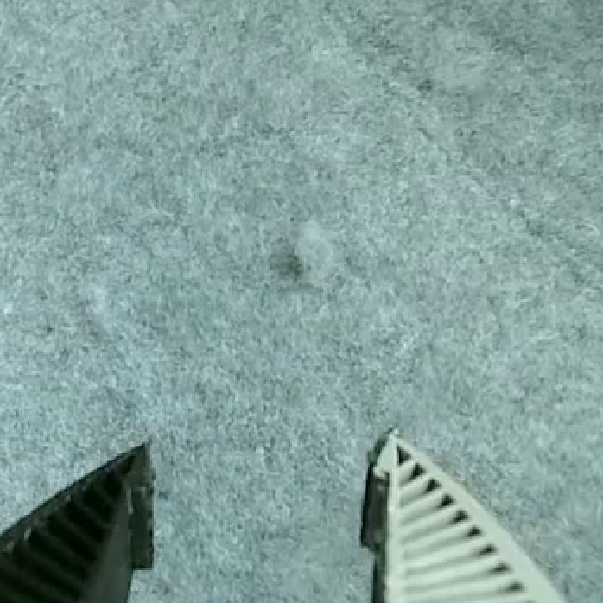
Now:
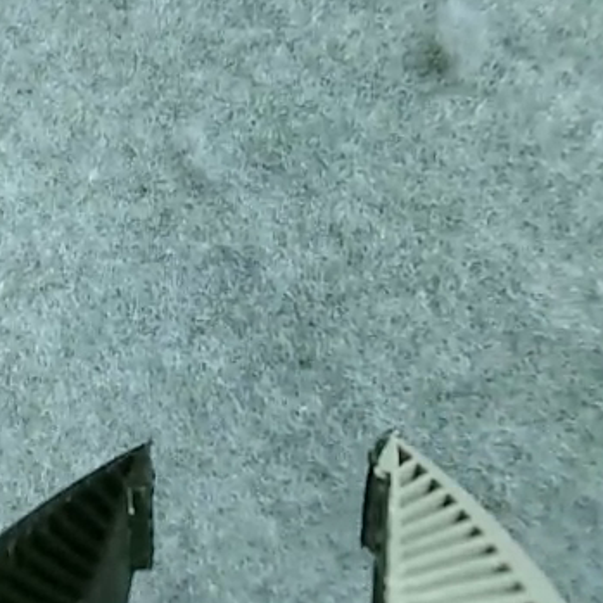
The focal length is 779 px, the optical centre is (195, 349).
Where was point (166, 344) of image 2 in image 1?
[51, 464]
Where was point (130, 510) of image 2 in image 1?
on the gripper
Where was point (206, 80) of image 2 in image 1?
[113, 245]
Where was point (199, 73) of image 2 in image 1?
[108, 238]
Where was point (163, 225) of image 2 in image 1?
[62, 362]
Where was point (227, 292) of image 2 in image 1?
[107, 427]
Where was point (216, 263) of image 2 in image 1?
[102, 401]
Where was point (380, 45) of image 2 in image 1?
[254, 244]
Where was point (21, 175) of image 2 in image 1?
out of view
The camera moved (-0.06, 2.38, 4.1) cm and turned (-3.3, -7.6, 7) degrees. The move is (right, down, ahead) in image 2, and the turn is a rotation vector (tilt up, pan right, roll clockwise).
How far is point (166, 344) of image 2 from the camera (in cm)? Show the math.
Same point in image 1: (51, 464)
Lens distortion: small
Corrected for the turn = (51, 464) rotated by (3.3, 7.6, -7) degrees = (168, 427)
Disparity in y = 427 - 344 = 83 px
Pixels from centre = 427 - 349 = 78 px
Depth = (focal length * move down - pixels from centre * move ahead) / disparity = (779 * 2.38 - 78 * 4.1) / 83 = (1854.02 - 319.8) / 83 = 1534.22 / 83 = 18.5 cm
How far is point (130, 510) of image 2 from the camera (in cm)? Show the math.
Same point in image 1: it moves with the camera, so can't triangulate
Estimated depth ~ 12.0 cm
